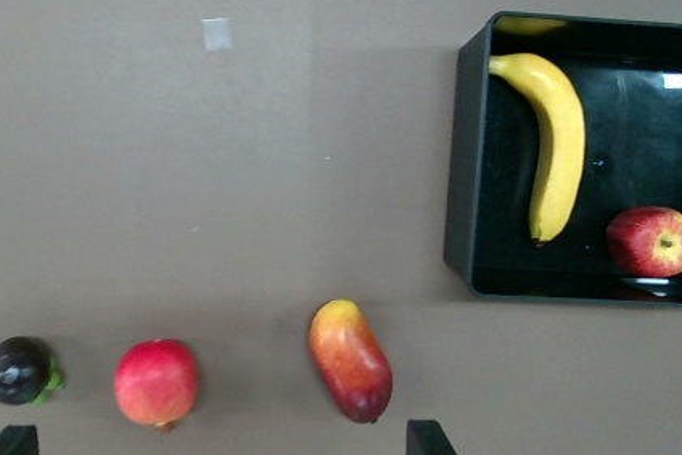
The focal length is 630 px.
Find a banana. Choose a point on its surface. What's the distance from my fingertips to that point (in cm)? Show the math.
Where the fingertips would meet: at (226, 437), depth ≈ 16.4 cm
Banana: at (544, 86), depth ≈ 58.1 cm
Forward = object depth - fingertip depth = 58.1 - 16.4 = 41.7 cm
Right of the fingertips ≈ 27.1 cm
Down from the fingertips ≈ -17.0 cm
Distance = sqrt(forward^2 + right^2 + down^2) = sqrt(41.7^2 + 27.1^2 + (-17.0)^2) = 52.6 cm
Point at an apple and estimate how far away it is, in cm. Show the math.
Pixel: (652, 238)
Opposite edges: (651, 206), (651, 277)
Size in the image = 277 - 206 = 71 px
Physical size ≈ 6.6 cm
Distance from the camera = focal length * physical size / size in the image = 630 * 6.6 / 71 = 58.6 cm
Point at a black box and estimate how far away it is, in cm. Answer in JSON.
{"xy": [676, 97], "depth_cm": 62.2}
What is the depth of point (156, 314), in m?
0.619
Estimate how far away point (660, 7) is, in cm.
61.3
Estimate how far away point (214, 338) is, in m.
0.623
